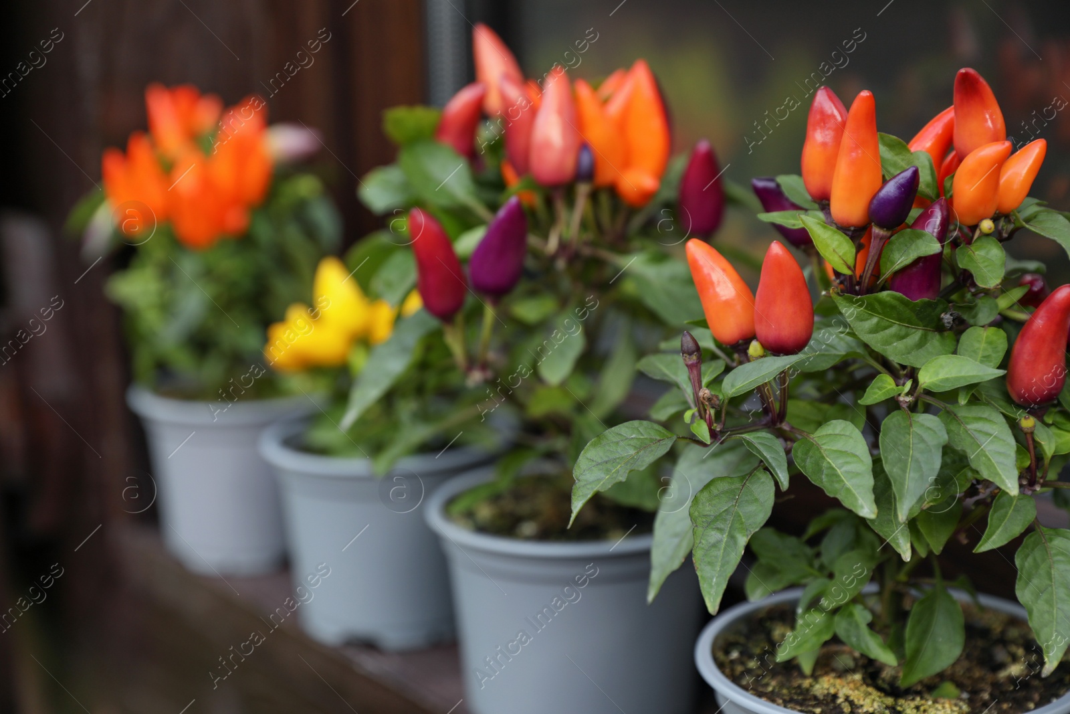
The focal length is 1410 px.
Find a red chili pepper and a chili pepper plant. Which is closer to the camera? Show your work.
Red chili pepper: at (857, 165), depth ≈ 40.9 cm
Chili pepper plant: at (529, 256), depth ≈ 53.5 cm
Comparison: 40.9 < 53.5
Closer to the camera: red chili pepper
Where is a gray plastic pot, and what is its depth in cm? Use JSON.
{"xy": [365, 541], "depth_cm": 62.2}
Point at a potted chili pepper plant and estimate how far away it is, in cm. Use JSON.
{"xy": [208, 306], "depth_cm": 73.4}
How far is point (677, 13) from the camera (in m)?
0.611
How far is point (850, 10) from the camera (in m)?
0.548
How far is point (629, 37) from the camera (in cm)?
63.4
